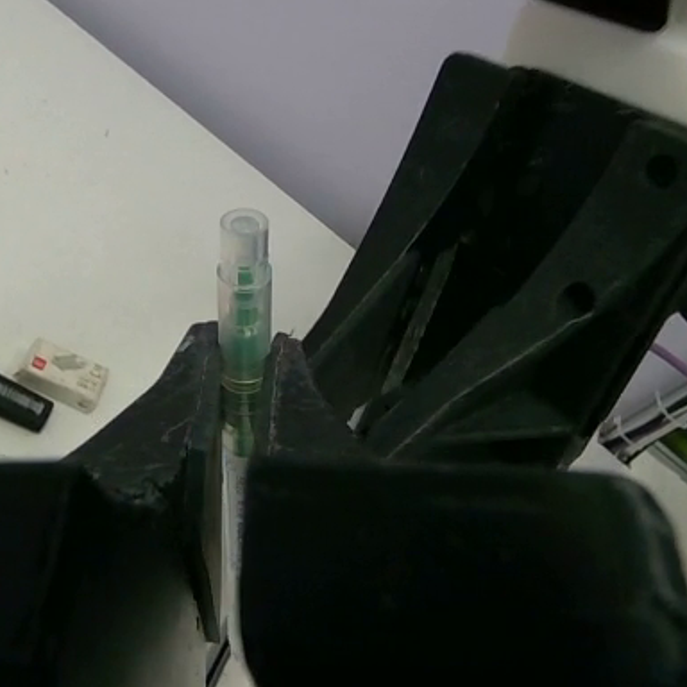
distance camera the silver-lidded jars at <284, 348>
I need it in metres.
I'd need a view that shows the silver-lidded jars, and this one doesn't.
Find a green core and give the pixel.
<242, 281>
